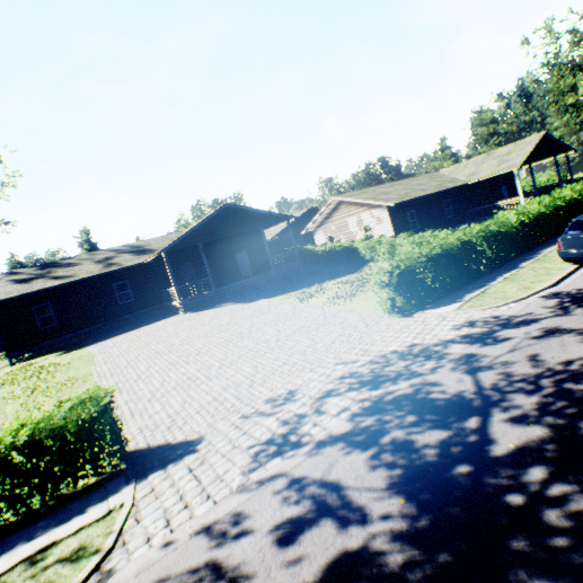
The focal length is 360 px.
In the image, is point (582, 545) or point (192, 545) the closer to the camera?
point (582, 545)

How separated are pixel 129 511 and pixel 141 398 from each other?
5903 mm

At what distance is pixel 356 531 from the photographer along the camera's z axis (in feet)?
16.0

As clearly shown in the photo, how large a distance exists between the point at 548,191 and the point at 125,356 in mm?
42671

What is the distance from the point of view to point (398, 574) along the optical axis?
13.6ft

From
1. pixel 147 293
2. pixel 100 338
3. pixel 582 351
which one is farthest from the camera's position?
pixel 147 293

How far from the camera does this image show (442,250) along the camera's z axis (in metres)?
14.7

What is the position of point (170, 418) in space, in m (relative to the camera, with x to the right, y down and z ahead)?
(-3.37, 3.52, 10.30)

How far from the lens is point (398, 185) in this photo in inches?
1319

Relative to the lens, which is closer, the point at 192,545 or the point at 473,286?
the point at 192,545

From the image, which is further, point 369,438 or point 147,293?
point 147,293

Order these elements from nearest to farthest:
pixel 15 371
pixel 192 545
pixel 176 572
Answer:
1. pixel 176 572
2. pixel 192 545
3. pixel 15 371

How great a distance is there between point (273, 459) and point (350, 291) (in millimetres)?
12479

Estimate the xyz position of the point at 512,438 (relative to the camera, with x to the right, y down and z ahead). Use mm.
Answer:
(3386, 2229, 5672)

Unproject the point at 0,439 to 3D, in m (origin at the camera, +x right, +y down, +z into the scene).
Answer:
(-5.76, 2.90, 7.34)

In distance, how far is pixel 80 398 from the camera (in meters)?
8.77

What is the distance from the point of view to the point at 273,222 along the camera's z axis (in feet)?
91.6

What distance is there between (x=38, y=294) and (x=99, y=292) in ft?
11.8

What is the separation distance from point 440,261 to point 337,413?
29.8ft

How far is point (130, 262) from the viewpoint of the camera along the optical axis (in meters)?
26.6

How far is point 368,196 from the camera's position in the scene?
29769 millimetres

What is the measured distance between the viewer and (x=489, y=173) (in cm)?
3010

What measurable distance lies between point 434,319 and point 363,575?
8972 millimetres
